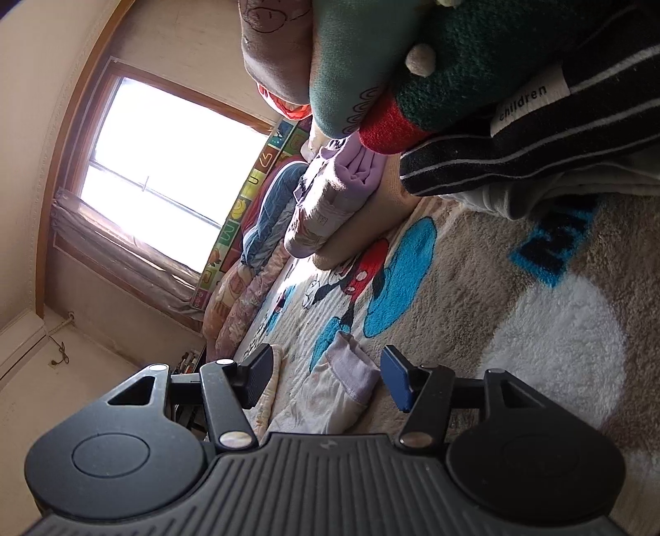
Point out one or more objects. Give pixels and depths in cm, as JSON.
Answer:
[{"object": "lilac-cuffed pale garment", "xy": [346, 383], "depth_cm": 21.0}]

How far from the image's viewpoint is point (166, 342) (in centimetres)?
223.1

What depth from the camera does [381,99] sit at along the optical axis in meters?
0.125

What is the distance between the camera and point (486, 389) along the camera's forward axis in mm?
74

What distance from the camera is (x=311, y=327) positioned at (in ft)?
1.380

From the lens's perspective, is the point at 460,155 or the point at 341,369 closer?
the point at 460,155

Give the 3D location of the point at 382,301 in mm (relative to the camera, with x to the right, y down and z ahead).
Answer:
(47, 19, 253)

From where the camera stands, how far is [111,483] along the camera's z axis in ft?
0.117

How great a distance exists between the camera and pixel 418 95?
0.338ft

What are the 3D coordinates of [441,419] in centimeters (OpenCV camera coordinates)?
(2.7, 3.3, 6.4)

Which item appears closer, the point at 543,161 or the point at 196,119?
the point at 543,161

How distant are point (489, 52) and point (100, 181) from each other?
247.8 centimetres

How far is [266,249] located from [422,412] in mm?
1386

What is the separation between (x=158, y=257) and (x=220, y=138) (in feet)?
2.892

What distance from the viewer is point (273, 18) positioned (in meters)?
0.091

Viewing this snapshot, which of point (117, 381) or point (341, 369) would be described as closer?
point (341, 369)

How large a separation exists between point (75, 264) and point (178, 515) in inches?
111.60

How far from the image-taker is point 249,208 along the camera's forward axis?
1.739 m
